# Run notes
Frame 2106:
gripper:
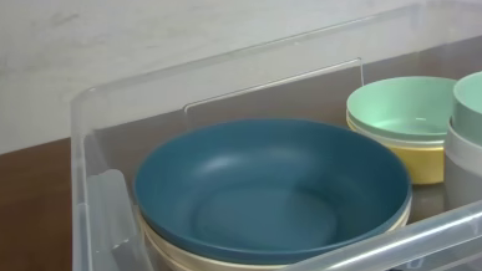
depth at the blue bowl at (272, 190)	14.7 in
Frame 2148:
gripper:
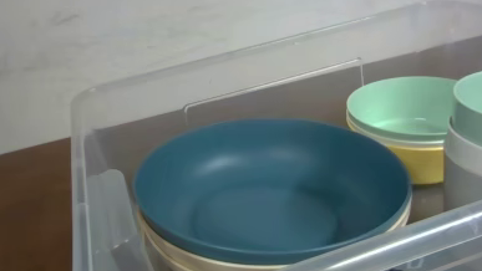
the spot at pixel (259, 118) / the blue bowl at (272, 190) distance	2.9 in
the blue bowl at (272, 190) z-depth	14.7 in
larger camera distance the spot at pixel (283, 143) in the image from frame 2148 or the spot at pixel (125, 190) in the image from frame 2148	the spot at pixel (283, 143) in the image from frame 2148
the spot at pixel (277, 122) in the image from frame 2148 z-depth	16.0 in
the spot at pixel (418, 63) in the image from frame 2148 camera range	18.4 in
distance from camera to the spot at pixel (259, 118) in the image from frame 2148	16.0 in
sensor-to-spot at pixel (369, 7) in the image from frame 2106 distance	26.1 in
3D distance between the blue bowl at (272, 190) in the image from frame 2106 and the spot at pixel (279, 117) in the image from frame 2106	3.5 in
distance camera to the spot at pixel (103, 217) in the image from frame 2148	8.9 in
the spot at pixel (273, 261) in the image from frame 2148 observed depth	8.9 in
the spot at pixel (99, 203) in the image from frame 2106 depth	9.2 in
